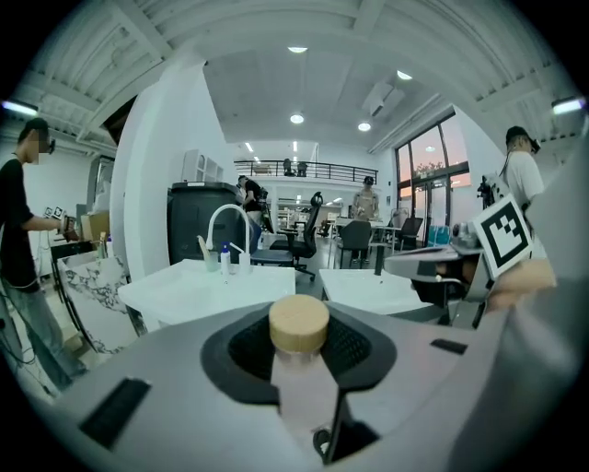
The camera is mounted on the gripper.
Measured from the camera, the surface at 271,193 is 547.2 centimetres away.
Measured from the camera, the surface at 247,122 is 437.9 centimetres away.
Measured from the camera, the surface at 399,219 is 469.3 centimetres away.
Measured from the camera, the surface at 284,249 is 158.1 centimetres away.
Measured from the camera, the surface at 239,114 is 405.3 centimetres away.
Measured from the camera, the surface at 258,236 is 142.8 centimetres away.
